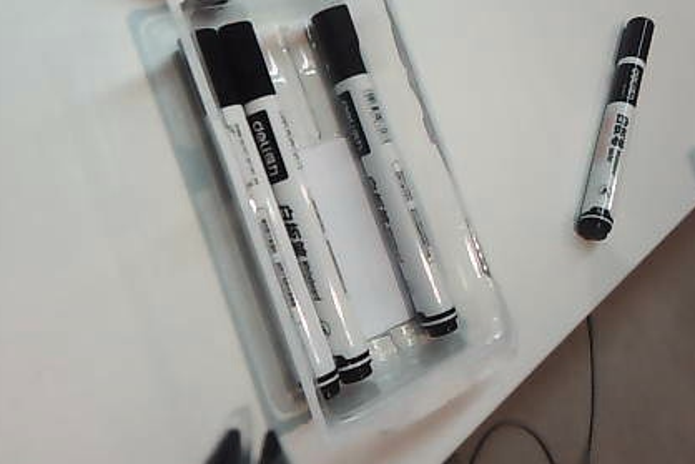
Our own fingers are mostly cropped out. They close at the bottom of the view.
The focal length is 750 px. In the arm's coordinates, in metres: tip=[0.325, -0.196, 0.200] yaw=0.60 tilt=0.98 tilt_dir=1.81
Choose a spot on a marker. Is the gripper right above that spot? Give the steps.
Marker: at (386, 178)
Spot straight below the gripper: (36, 460)
Offset right in the picture ≈ 0.117 m
Offset up in the picture ≈ 0.109 m
Picture right, in the arm's axes = (cos(yaw), sin(yaw)) = (cos(0.60), sin(0.60)) = (0.825, 0.565)
Picture up, in the arm's axes = (-sin(yaw), cos(yaw)) = (-0.565, 0.825)
Move = offset right × picture right + offset up × picture up = 0.117 × (0.825, 0.565) + 0.109 × (-0.565, 0.825) = (0.035, 0.156) m
Target = tip + move = (0.325, -0.196) + (0.035, 0.156) = (0.360, -0.040) m
Length of the move = √(0.035² + 0.156²) = 0.160 m
Lined up (within 0.02 m)? 0.160 ≥ 0.02, so no
